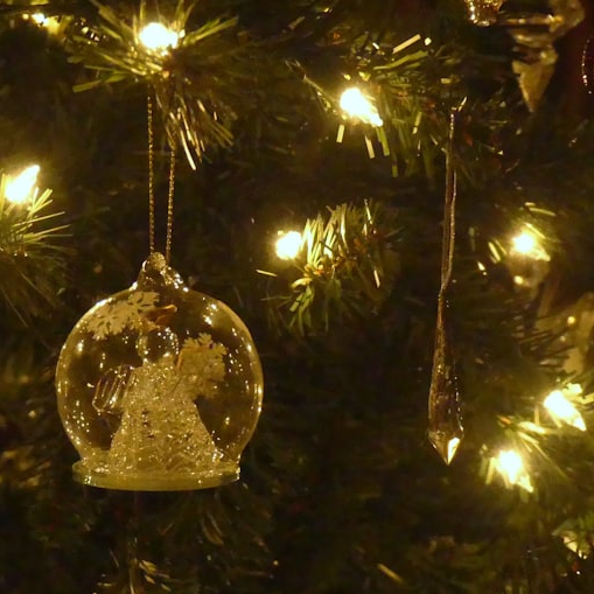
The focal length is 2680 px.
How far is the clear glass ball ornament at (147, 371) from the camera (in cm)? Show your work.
Edges: (156, 251), (156, 490)
Actual size ≈ 9.1 cm
Size in the image = 490 − 251 = 239 px
Distance = focal length × actual size ÷ size in the image = 2680 × 9.1 ÷ 239 = 102.0 cm
